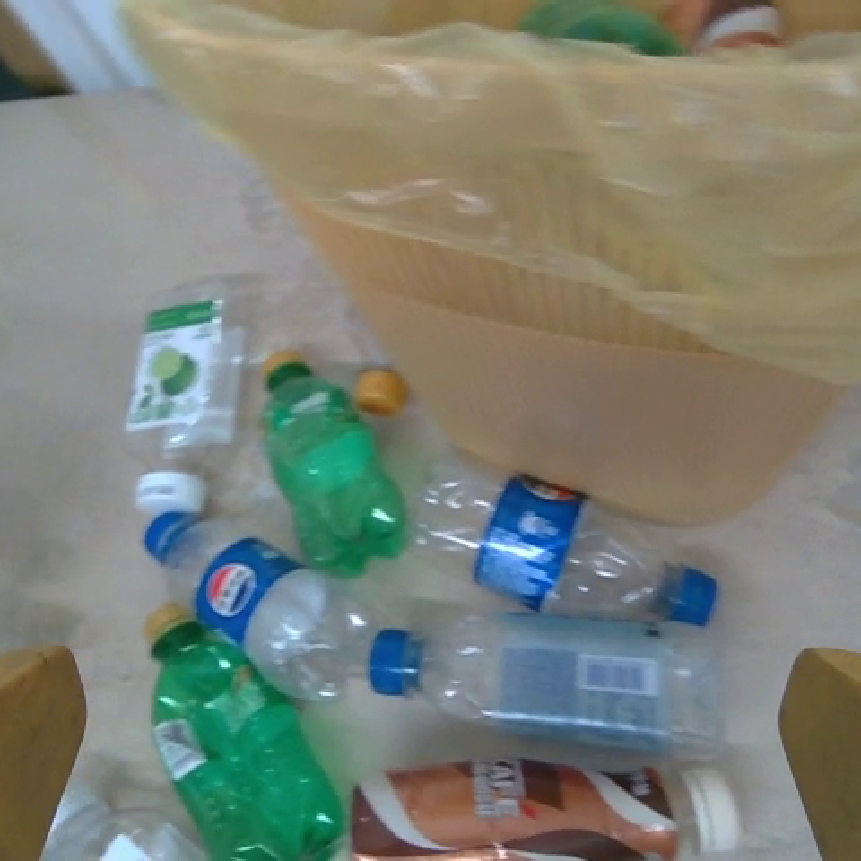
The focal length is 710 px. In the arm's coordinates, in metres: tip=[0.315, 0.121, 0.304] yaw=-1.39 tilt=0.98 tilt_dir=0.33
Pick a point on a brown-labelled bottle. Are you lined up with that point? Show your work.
Brown-labelled bottle: at (521, 817)
Where the gripper would land if lowered vertically: (561, 766)
Error right in the picture ~ -0.017 m
Error up in the picture ~ -0.019 m
Picture right, in the arm's axes = (cos(yaw), sin(yaw)) = (cos(-1.39), sin(-1.39)) = (0.180, -0.984)
Picture up, in the arm's axes = (-sin(yaw), cos(yaw)) = (0.984, 0.180)
Move = error right * picture right + error up * picture up = -0.017 * (0.180, -0.984) + (-0.019) * (0.984, 0.180) = (-0.022, 0.013) m
Goal = tip + move = (0.315, 0.121) + (-0.022, 0.013) = (0.293, 0.134) m
Length of the move = sqrt((-0.022)**2 + 0.013**2) = 0.026 m
Lined up (within 0.02 m)? 0.026 >= 0.02, so no
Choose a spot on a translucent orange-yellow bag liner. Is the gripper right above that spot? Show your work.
Translucent orange-yellow bag liner: at (610, 180)
Where the gripper would land if lowered vertically: (561, 766)
Error right in the picture ~ 0.033 m
Error up in the picture ~ 0.082 m
Picture right, in the arm's axes = (cos(yaw), sin(yaw)) = (cos(-1.39), sin(-1.39)) = (0.180, -0.984)
Picture up, in the arm's axes = (-sin(yaw), cos(yaw)) = (0.984, 0.180)
Move = error right * picture right + error up * picture up = 0.033 * (0.180, -0.984) + 0.082 * (0.984, 0.180) = (0.087, -0.018) m
Goal = tip + move = (0.315, 0.121) + (0.087, -0.018) = (0.402, 0.103) m
Length of the move = sqrt(0.087**2 + (-0.018)**2) = 0.089 m
Lined up (within 0.02 m)? 0.089 >= 0.02, so no
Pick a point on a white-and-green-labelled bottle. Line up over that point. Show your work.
White-and-green-labelled bottle: at (182, 368)
Where the gripper would land if lowered vertically: (561, 766)
Error right in the picture ~ -0.222 m
Error up in the picture ~ 0.235 m
Picture right, in the arm's axes = (cos(yaw), sin(yaw)) = (cos(-1.39), sin(-1.39)) = (0.180, -0.984)
Picture up, in the arm's axes = (-sin(yaw), cos(yaw)) = (0.984, 0.180)
Move = error right * picture right + error up * picture up = -0.222 * (0.180, -0.984) + 0.235 * (0.984, 0.180) = (0.191, 0.261) m
Goal = tip + move = (0.315, 0.121) + (0.191, 0.261) = (0.506, 0.382) m
Length of the move = sqrt(0.191**2 + 0.261**2) = 0.323 m
Lined up before moving (within 0.02 m)? 0.323 >= 0.02, so no
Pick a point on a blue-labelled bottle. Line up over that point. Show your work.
Blue-labelled bottle: at (260, 612)
Where the gripper would land if lowered vertically: (561, 766)
Error right in the picture ~ -0.141 m
Error up in the picture ~ 0.070 m
Picture right, in the arm's axes = (cos(yaw), sin(yaw)) = (cos(-1.39), sin(-1.39)) = (0.180, -0.984)
Picture up, in the arm's axes = (-sin(yaw), cos(yaw)) = (0.984, 0.180)
Move = error right * picture right + error up * picture up = -0.141 * (0.180, -0.984) + 0.070 * (0.984, 0.180) = (0.044, 0.151) m
Goal = tip + move = (0.315, 0.121) + (0.044, 0.151) = (0.359, 0.272) m
Length of the move = sqrt(0.044**2 + 0.151**2) = 0.157 m
Lined up before moving (within 0.02 m)? 0.157 >= 0.02, so no
